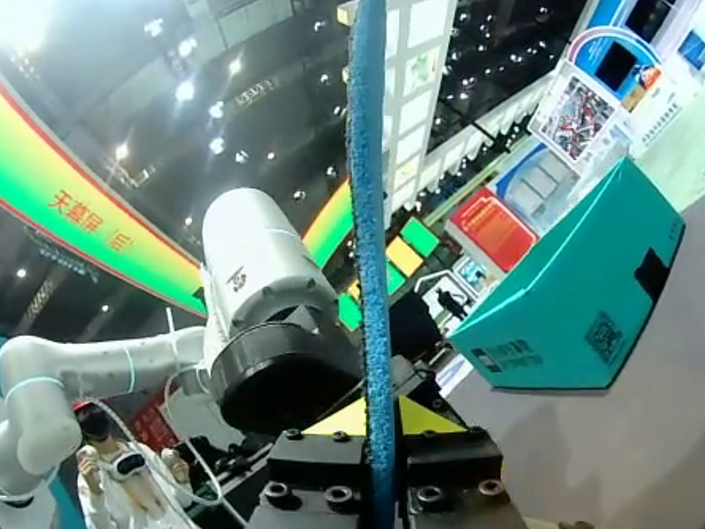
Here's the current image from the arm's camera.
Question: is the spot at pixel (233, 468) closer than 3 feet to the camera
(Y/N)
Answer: N.

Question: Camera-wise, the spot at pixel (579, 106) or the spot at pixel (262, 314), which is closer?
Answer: The spot at pixel (262, 314).

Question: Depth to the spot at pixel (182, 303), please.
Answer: Roughly 23.4 feet.

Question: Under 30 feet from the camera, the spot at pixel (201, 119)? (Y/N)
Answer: Y.

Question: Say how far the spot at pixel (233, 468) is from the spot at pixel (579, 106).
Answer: Roughly 24.6 feet.

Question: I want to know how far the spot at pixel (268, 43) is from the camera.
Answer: Roughly 15.2 feet.

